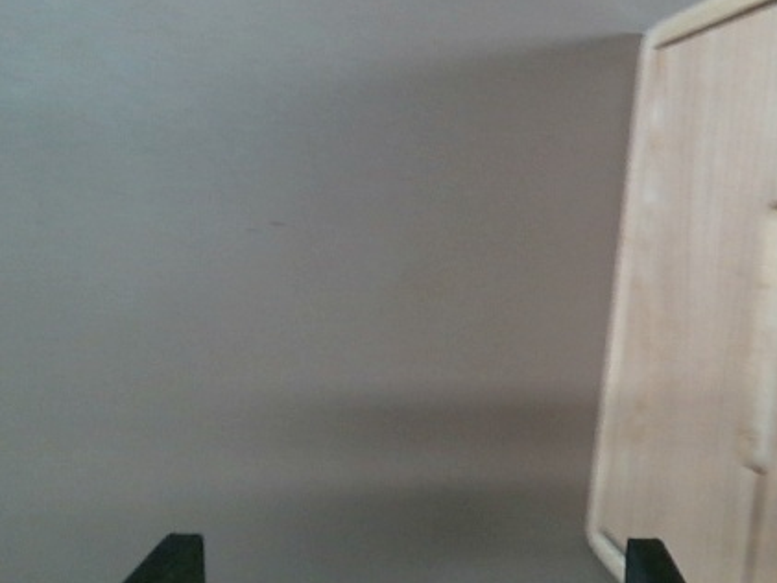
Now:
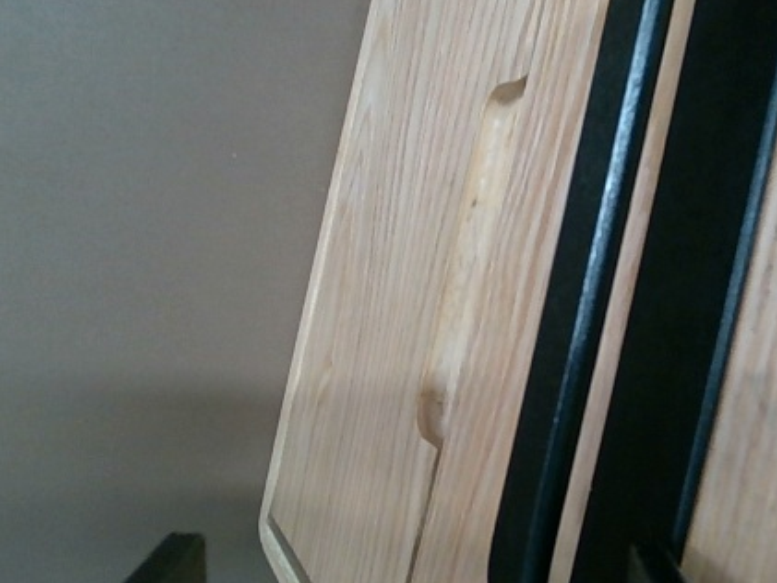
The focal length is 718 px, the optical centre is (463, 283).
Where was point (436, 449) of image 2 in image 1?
[758, 475]
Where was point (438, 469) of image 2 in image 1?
[762, 490]
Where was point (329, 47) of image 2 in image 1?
[607, 156]
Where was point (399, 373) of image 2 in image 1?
[714, 417]
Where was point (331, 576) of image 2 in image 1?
hidden
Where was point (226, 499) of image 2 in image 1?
[562, 513]
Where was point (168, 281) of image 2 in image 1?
[509, 352]
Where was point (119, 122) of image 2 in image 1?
[468, 243]
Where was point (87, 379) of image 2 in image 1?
[462, 429]
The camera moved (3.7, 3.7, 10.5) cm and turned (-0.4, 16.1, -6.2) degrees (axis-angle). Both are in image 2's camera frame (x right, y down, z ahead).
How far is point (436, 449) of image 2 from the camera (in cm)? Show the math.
In image 1: (758, 475)
Lens distortion: small
Corrected for the turn = (758, 475) rotated by (0.4, -16.1, 6.2) degrees = (521, 475)
Parallax in x = 521 - 436 = 85 px
Pixels from centre = 521 - 463 = 58 px
Depth = (focal length * move right - pixels from centre * move ahead) / parallax = (718 * 3.7 - 58 * 10.5) / 85 = (2656.6 - 609) / 85 = 2047.6 / 85 = 24.1 cm
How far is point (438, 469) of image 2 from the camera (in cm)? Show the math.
In image 1: (762, 490)
Lens distortion: small
Corrected for the turn = (762, 490) rotated by (0.4, -16.1, 6.2) degrees = (523, 489)
Parallax in x = 523 - 438 = 85 px
Pixels from centre = 523 - 463 = 60 px
Depth = (focal length * move right - pixels from centre * move ahead) / parallax = (718 * 3.7 - 60 * 10.5) / 85 = (2656.6 - 630) / 85 = 2026.6 / 85 = 23.8 cm
